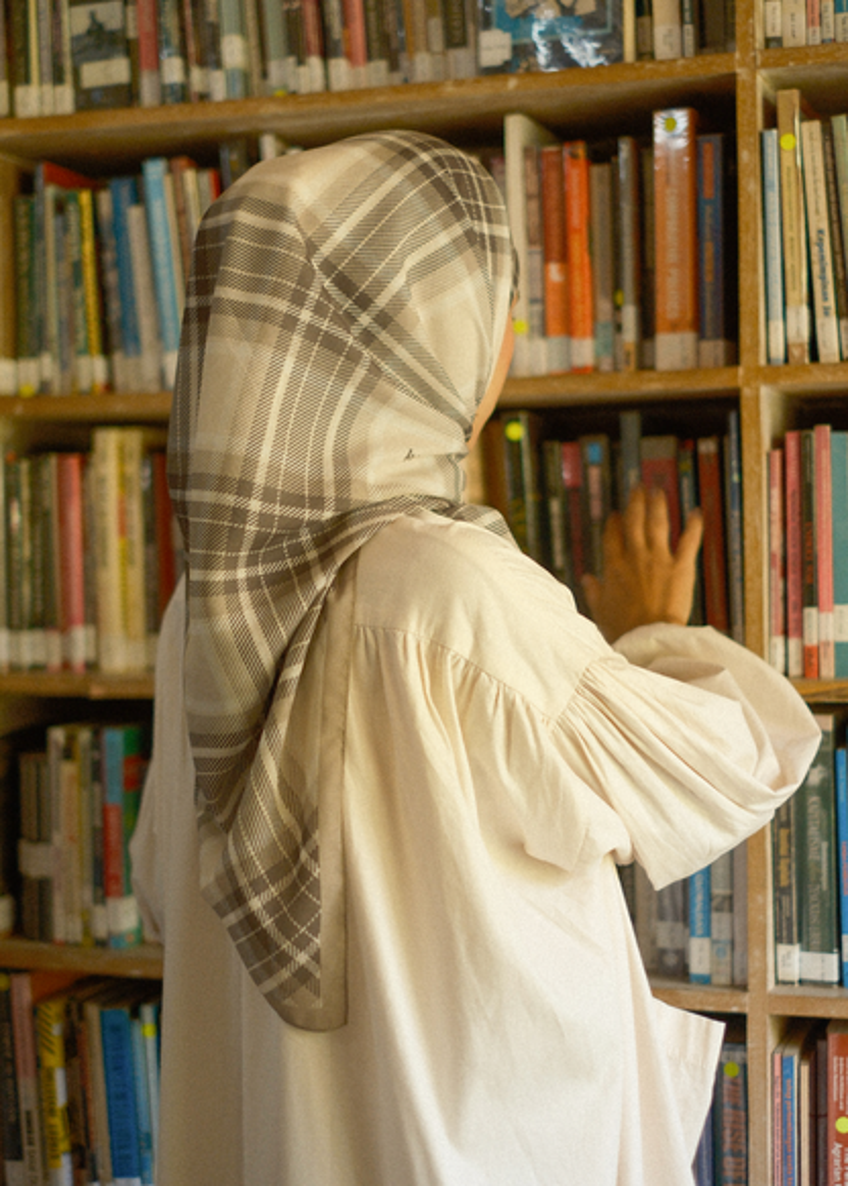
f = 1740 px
Based on the photo, the length of the white book at <820, 243> is estimated at 0.22 meters.
Along its longest axis, the red book at <824, 551> measures 0.23 meters.
The width across the puffed sleeve at <685, 744> works out to 0.18 meters.
